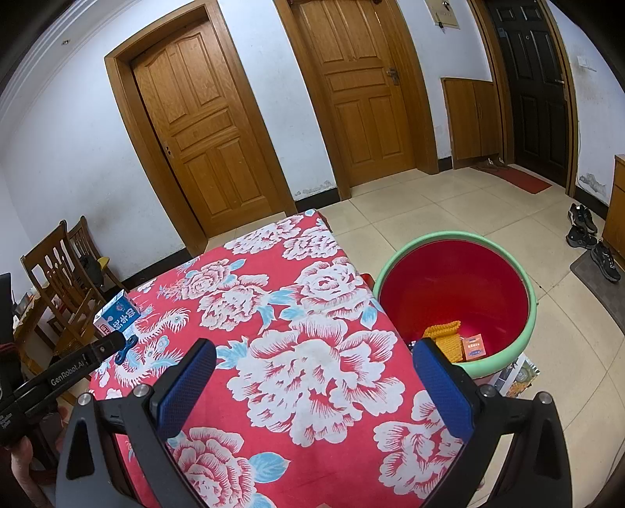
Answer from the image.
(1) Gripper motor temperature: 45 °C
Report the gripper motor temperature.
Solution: 45 °C
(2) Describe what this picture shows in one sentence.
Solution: A gripper with two dark jaws is held over a table with a red floral cloth, beside a green-rimmed tub holding a couple of small items, in a tiled room with wooden doors, chairs and shoes on the floor.
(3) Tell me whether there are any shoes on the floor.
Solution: Yes, there are.
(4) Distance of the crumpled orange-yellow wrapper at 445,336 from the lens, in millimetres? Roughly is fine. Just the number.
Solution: 428
